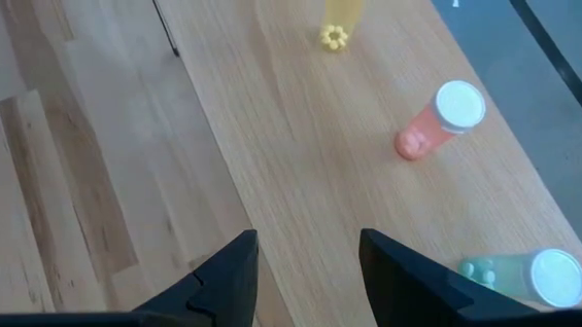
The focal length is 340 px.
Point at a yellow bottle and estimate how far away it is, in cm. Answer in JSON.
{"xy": [341, 16], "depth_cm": 21.8}
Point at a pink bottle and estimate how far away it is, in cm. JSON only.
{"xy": [453, 112], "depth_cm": 16.9}
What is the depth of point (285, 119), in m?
0.230
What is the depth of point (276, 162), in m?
0.222
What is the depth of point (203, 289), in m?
0.066
